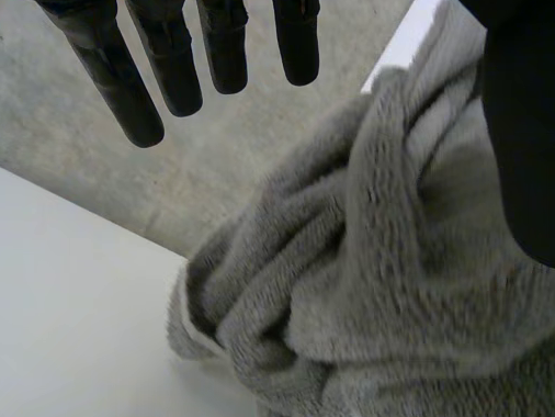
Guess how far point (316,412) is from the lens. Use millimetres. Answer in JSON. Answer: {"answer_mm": 210}
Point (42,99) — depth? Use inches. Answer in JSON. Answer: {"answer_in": 18}
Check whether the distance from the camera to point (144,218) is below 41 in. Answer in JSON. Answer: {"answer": true}
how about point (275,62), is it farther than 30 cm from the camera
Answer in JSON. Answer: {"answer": true}
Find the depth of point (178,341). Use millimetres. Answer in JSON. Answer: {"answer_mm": 257}
